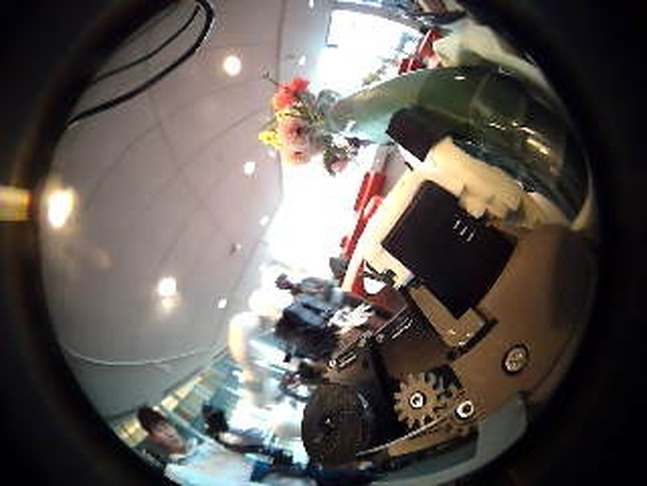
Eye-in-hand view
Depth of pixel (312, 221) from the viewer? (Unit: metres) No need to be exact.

4.9 meters

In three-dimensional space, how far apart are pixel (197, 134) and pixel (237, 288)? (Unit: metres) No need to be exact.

3.2 meters

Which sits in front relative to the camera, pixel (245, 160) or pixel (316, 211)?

pixel (245, 160)

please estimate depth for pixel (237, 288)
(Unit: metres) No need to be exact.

3.2 meters

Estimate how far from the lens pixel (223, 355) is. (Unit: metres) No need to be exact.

3.0 meters

